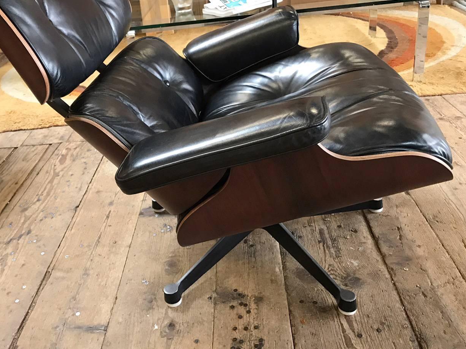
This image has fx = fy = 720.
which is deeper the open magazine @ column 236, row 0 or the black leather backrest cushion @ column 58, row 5 open magazine
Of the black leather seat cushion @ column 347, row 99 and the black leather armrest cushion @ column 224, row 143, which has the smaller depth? black leather armrest cushion
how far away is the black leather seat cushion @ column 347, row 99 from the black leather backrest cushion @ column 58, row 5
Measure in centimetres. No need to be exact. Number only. 69
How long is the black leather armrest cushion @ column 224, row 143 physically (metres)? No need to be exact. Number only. 0.43
